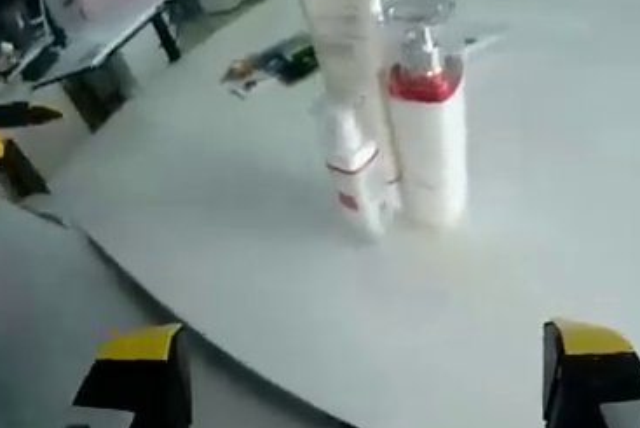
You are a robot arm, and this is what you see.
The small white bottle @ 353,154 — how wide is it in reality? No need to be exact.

approx. 35mm

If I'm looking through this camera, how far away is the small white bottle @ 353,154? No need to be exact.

approx. 221mm

